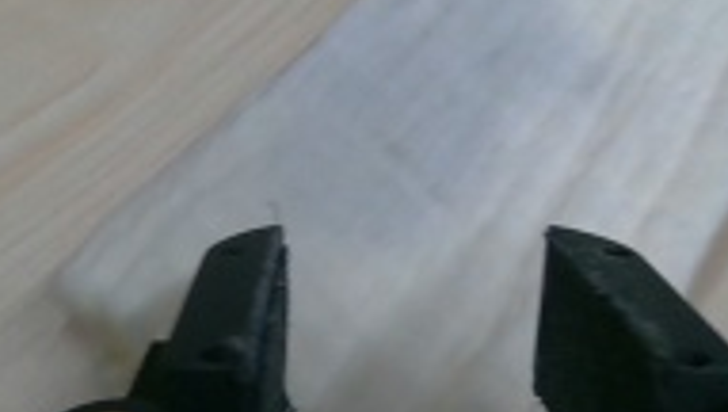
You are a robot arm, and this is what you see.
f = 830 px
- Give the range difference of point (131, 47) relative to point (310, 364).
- 27 millimetres
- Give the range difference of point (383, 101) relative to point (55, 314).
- 31 millimetres
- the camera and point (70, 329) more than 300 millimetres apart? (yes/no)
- No
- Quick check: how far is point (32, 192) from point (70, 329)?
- 27 millimetres
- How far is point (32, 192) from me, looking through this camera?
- 145 millimetres
